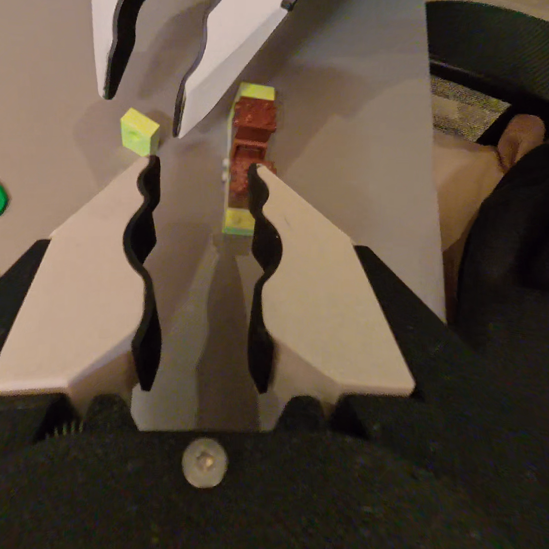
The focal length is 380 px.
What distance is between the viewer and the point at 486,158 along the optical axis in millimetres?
314

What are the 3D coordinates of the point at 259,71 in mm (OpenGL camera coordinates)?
(-9, 119, -206)

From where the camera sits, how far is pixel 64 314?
0.072 m

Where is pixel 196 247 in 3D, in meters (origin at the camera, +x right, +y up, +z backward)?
(-0.037, 0.014, -0.174)

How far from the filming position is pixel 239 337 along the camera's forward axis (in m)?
0.172

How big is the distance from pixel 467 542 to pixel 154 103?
0.633 feet

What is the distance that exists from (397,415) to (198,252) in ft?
0.401

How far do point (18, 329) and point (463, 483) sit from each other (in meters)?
0.075

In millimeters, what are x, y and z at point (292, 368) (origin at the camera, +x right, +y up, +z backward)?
(2, -16, -75)

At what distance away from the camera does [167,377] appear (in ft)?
0.523

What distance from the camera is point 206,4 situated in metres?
0.204

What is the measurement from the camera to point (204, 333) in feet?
0.550

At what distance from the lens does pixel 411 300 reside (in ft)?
0.285

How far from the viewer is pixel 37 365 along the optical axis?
0.064m

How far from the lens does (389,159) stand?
0.221 m
